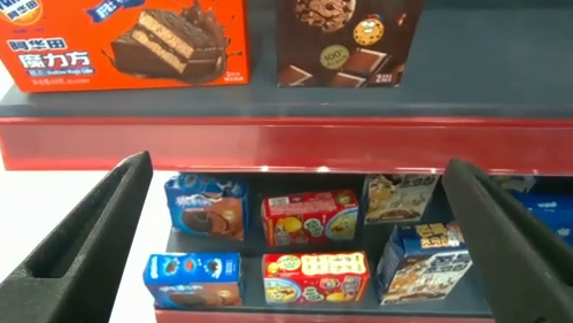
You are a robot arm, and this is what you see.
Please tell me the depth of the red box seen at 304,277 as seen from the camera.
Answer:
0.534 m.
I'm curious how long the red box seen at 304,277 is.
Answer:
0.147 m.
